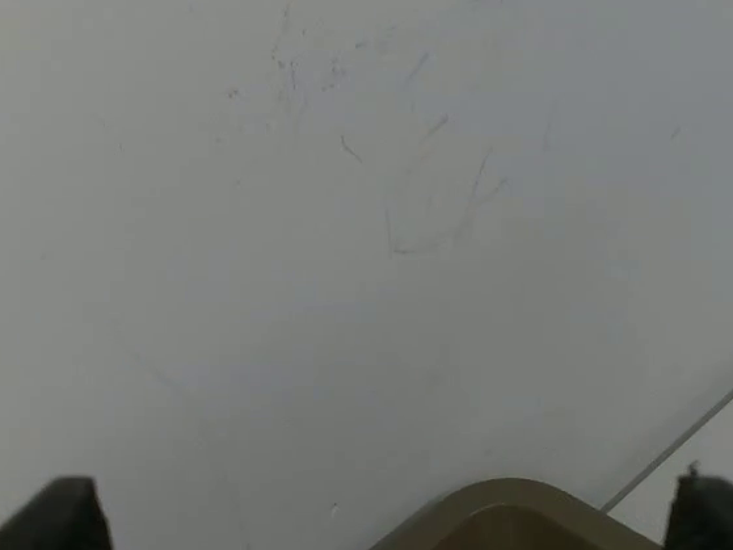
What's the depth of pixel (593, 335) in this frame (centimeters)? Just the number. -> 52
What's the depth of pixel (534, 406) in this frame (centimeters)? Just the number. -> 50
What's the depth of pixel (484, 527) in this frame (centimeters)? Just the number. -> 45
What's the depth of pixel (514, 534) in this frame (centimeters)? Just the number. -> 45
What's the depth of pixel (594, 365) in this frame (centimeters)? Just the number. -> 52
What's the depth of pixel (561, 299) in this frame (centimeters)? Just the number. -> 49
